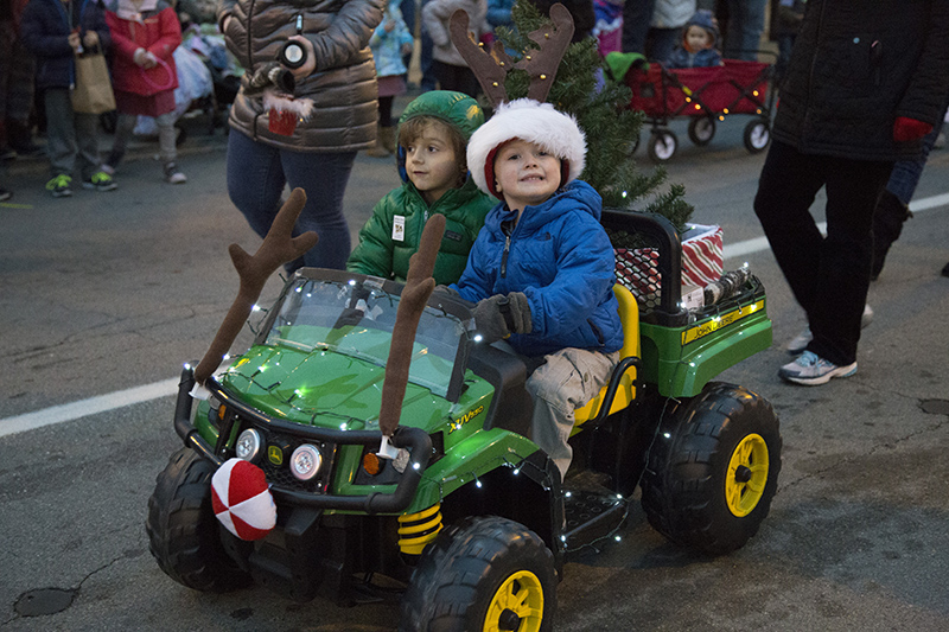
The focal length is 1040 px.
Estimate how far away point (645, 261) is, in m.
3.436
